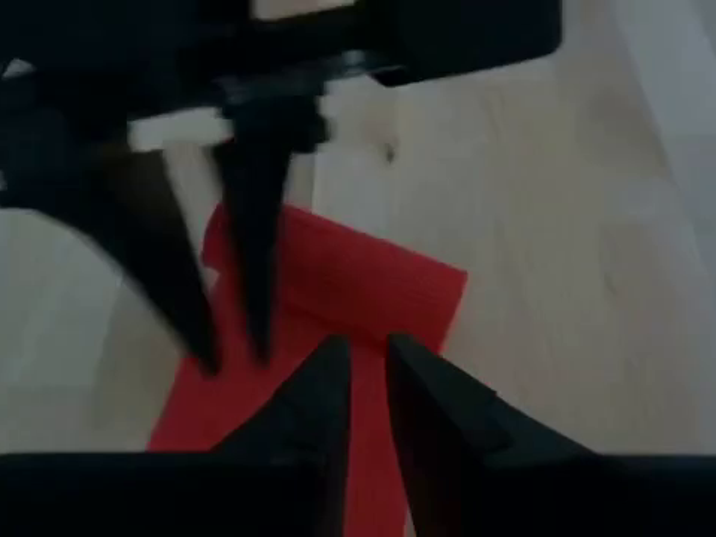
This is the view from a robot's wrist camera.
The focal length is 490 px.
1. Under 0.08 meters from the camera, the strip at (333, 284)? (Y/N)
N.
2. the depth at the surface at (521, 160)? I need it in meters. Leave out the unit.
0.251
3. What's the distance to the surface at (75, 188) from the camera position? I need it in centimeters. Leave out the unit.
11.3
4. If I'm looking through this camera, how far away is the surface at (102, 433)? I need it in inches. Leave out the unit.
7.3
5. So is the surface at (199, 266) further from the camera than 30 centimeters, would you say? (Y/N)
N.
